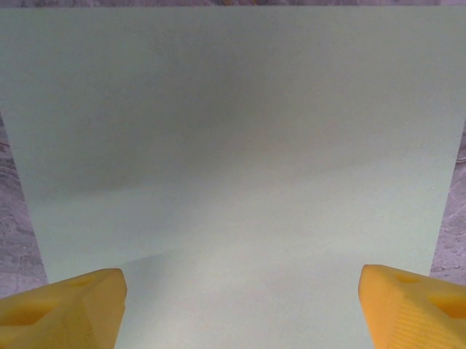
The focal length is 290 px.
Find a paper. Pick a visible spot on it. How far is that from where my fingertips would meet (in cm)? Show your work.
Where the fingertips would meet: at (240, 282), depth ≈ 9.3 cm
Paper: at (218, 123), depth ≈ 12.0 cm
Ahead = object depth - fingertip depth = 12.0 - 9.3 = 2.7 cm
Right of the fingertips ≈ -0.9 cm
Down from the fingertips ≈ -5.6 cm
Total distance = √(ahead² + right² + down²) = √(2.7² + (-0.9)² + (-5.6)²) = 6.3 cm
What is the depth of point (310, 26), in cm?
11.0
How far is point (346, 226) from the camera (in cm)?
14.0
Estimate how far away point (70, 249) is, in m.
0.134
